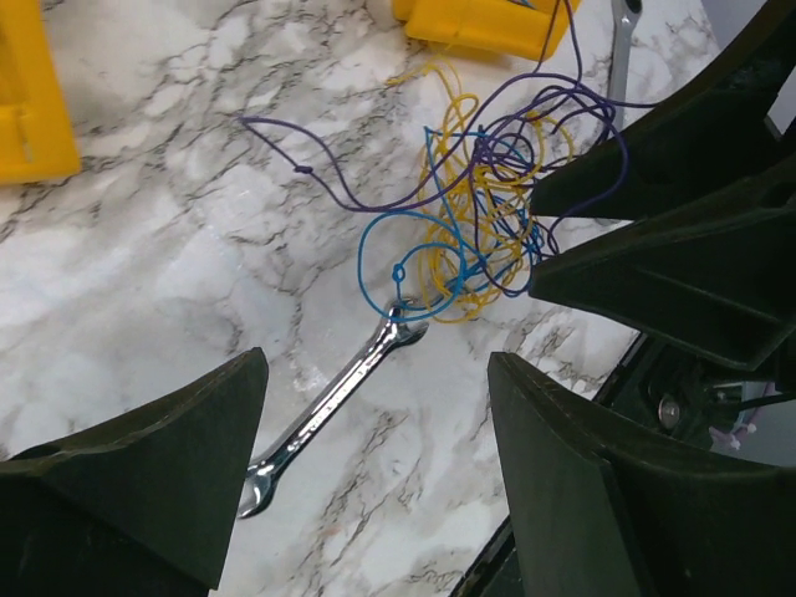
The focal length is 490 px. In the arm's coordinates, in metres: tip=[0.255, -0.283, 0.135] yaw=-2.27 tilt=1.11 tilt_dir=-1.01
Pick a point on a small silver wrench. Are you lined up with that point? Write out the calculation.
Small silver wrench: at (264, 472)
Going straight down, the gripper lands at: (267, 370)
Offset right in the picture ≈ -0.001 m
Offset up in the picture ≈ -0.050 m
Picture right, in the arm's axes = (cos(yaw), sin(yaw)) = (cos(-2.27), sin(-2.27)) = (-0.644, -0.765)
Picture up, in the arm's axes = (-sin(yaw), cos(yaw)) = (0.765, -0.644)
Move = offset right · picture right + offset up · picture up = -0.001 · (-0.644, -0.765) + (-0.050) · (0.765, -0.644) = (-0.038, 0.033) m
Goal = tip + move = (0.255, -0.283) + (-0.038, 0.033) = (0.217, -0.250) m
Distance to move = √((-0.038)² + 0.033²) = 0.050 m
Lined up (within 0.02 m)? 0.050 ≥ 0.02, so no
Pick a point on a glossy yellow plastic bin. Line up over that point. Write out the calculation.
Glossy yellow plastic bin: at (495, 25)
Going straight down, the gripper lands at: (267, 370)
Offset right in the picture ≈ 0.121 m
Offset up in the picture ≈ 0.213 m
Picture right, in the arm's axes = (cos(yaw), sin(yaw)) = (cos(-2.27), sin(-2.27)) = (-0.644, -0.765)
Picture up, in the arm's axes = (-sin(yaw), cos(yaw)) = (0.765, -0.644)
Move = offset right · picture right + offset up · picture up = 0.121 · (-0.644, -0.765) + 0.213 · (0.765, -0.644) = (0.085, -0.230) m
Goal = tip + move = (0.255, -0.283) + (0.085, -0.230) = (0.340, -0.513) m
Distance to move = √(0.085² + (-0.230)²) = 0.245 m
Lined up to begin with (within 0.02 m)? 0.245 ≥ 0.02, so no
